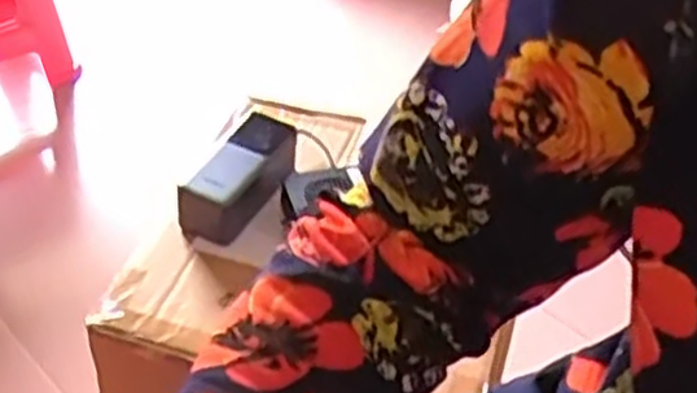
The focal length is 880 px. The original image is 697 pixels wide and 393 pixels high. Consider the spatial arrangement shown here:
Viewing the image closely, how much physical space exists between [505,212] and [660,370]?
0.245 feet

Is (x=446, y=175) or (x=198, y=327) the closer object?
(x=446, y=175)

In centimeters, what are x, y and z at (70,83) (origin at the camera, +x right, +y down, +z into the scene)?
(-56.0, -22.7, 171.7)

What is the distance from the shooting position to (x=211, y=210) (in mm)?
741

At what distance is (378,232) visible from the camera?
355 mm

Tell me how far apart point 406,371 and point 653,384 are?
0.296ft

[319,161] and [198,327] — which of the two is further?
[319,161]

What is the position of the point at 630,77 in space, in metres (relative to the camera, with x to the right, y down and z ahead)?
(0.088, -0.038, 0.293)

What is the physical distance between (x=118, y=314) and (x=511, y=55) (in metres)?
0.473

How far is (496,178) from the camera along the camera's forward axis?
1.072ft

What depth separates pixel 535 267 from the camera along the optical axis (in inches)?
14.30

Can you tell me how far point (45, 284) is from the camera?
5.643ft

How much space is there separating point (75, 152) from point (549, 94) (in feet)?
5.117

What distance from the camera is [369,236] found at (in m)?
0.355

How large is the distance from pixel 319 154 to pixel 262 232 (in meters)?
0.110

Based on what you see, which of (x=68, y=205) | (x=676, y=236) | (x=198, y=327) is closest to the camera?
(x=676, y=236)

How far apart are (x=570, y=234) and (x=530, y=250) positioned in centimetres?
1.6

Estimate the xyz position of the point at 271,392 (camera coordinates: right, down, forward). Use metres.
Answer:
(-0.028, 0.071, 0.318)

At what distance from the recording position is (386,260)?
0.354 m

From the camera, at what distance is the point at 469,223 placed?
13.47 inches

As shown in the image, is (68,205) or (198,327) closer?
(198,327)

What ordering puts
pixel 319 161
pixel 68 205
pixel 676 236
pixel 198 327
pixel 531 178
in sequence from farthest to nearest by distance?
pixel 68 205
pixel 319 161
pixel 198 327
pixel 531 178
pixel 676 236

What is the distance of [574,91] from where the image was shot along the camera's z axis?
299mm
